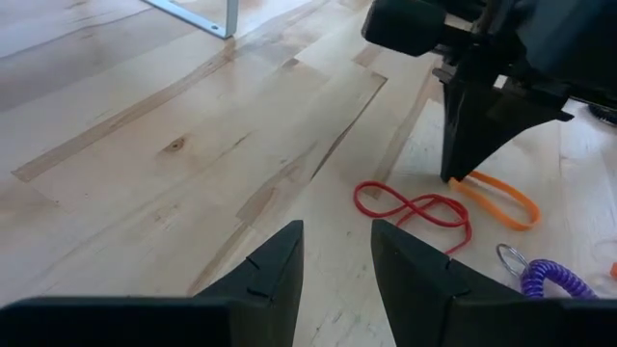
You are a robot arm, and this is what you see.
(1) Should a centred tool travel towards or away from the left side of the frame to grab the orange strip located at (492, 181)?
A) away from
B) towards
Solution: A
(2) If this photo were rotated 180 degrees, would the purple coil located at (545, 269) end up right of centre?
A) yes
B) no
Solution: B
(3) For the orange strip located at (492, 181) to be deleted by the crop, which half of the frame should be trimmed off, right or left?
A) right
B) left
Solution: A
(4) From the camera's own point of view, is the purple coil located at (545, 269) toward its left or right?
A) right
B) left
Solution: A
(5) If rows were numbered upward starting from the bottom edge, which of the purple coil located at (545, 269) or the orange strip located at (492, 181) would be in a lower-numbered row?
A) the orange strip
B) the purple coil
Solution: B
